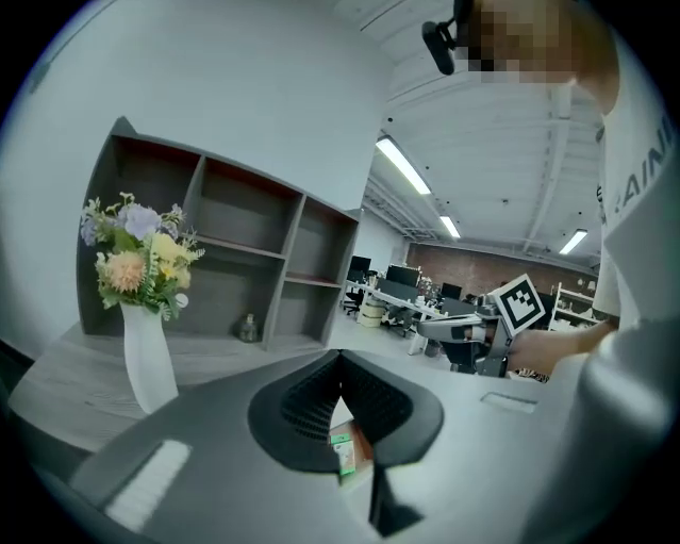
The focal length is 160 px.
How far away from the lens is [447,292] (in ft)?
12.809

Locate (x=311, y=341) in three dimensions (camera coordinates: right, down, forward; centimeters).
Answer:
(-12.4, 30.0, 65.8)

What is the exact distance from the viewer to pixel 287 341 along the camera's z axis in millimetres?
604

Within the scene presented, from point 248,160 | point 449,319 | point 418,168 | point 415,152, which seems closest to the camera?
point 449,319

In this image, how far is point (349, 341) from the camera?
2255 millimetres

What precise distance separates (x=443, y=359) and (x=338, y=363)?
3.034 metres

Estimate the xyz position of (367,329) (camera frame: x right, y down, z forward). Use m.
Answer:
(0.516, 1.074, 2.883)

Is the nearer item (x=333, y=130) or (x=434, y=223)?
(x=333, y=130)

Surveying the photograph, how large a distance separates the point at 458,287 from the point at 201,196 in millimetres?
4968

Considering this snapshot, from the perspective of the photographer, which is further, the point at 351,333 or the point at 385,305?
the point at 385,305

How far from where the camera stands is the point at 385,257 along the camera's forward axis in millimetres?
4627

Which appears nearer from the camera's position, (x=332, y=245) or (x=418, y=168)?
(x=332, y=245)

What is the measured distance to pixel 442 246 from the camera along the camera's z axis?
438.4 cm

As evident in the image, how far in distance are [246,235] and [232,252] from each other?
0.073 meters

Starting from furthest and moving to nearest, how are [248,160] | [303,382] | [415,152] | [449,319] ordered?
[415,152]
[248,160]
[449,319]
[303,382]

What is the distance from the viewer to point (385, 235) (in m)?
4.477

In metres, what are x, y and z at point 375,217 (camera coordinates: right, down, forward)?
(0.937, -1.449, 4.113)

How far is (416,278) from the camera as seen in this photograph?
2.433 meters

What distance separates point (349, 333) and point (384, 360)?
2604 mm

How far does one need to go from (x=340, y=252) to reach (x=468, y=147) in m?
2.227

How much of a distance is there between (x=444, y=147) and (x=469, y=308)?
207.5cm

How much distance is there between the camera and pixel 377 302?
3.057 m

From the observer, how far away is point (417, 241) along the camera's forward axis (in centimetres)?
484.8
